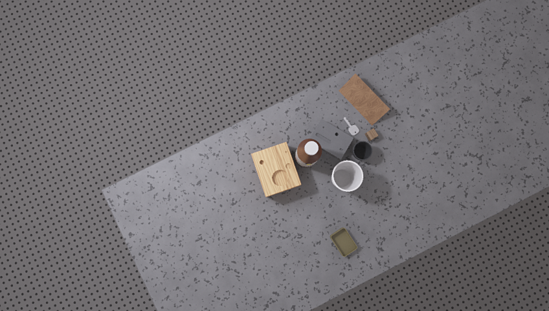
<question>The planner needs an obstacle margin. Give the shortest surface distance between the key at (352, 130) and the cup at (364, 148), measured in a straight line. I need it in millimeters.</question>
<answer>28</answer>
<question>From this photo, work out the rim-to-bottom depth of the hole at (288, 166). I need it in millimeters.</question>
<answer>5</answer>
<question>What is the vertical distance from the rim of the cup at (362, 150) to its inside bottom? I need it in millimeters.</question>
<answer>41</answer>
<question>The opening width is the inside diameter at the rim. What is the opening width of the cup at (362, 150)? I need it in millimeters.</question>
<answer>45</answer>
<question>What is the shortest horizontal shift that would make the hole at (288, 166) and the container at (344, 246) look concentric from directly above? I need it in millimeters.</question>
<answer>237</answer>
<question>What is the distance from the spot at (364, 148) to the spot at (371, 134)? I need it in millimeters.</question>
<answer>42</answer>
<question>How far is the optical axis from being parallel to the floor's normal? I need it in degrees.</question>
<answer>6</answer>
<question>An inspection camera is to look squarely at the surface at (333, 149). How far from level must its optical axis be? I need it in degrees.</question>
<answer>89</answer>
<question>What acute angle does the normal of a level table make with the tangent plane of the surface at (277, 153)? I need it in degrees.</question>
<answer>90</answer>
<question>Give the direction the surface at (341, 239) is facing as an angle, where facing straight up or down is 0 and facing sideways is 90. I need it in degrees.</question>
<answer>0</answer>
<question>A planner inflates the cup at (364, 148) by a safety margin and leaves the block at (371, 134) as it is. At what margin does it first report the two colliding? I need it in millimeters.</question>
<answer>16</answer>
